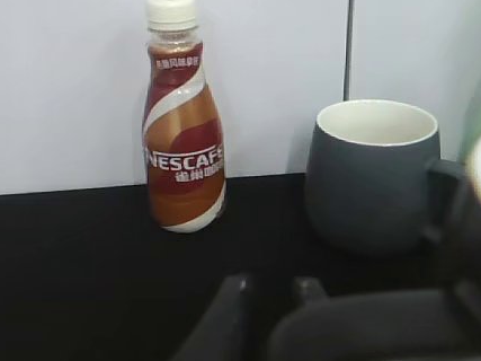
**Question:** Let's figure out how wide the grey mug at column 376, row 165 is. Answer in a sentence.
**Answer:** In reality, the grey mug at column 376, row 165 is 3.2 in wide.

